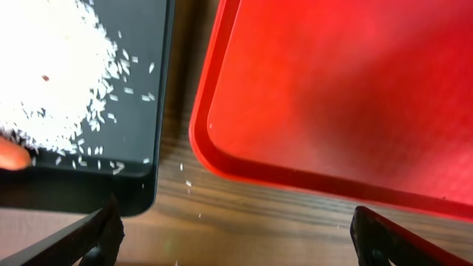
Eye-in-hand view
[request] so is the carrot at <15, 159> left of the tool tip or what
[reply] Yes.
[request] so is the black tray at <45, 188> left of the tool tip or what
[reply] Yes.
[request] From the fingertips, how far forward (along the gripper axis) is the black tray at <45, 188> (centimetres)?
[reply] Roughly 8.2 centimetres.
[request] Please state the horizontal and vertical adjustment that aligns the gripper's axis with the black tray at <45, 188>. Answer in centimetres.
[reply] 15.4 centimetres left, 5.2 centimetres down.
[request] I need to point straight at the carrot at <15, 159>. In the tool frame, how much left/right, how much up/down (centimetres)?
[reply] 16.9 centimetres left, 2.6 centimetres down.
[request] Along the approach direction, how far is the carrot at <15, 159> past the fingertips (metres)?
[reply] Roughly 0.084 metres.
